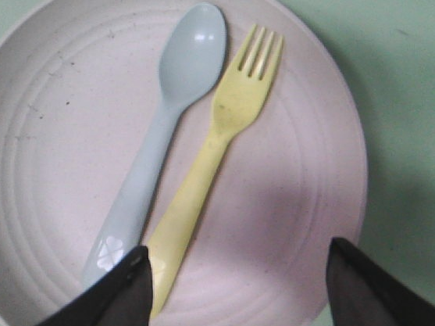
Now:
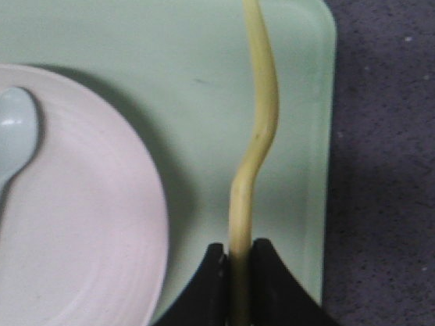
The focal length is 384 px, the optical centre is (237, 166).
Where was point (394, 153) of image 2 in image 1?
out of view
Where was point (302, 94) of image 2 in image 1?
out of view
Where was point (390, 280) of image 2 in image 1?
out of view
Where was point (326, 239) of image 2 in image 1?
out of view
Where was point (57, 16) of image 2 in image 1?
out of view
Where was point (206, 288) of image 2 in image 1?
on the gripper
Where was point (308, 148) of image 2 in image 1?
out of view
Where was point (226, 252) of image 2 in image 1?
on the gripper
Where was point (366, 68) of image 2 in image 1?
out of view
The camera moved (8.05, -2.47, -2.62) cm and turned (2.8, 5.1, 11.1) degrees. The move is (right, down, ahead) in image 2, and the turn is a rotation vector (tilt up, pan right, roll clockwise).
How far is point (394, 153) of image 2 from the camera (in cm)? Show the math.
Match in image 1: out of view, so can't triangulate
Depth ~ 24.6 cm
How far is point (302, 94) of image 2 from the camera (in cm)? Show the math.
Match in image 1: out of view, so can't triangulate
Depth ~ 24.5 cm
